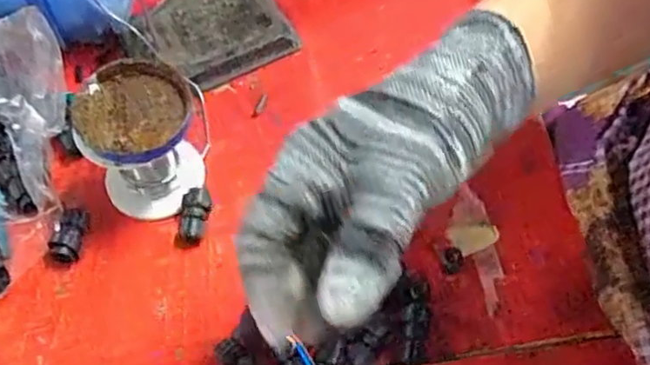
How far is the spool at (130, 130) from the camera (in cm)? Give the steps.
Edge pixels: (137, 59), (138, 221)
True span ≈ 10.0 cm
Span in the image = √((138 − 137)² + (221 − 59)²) = 162 px
Focal length ≈ 620 px
Distance from the camera = focal length × true span ÷ span in the image = 620 × 10.0 ÷ 162 = 38.3 cm
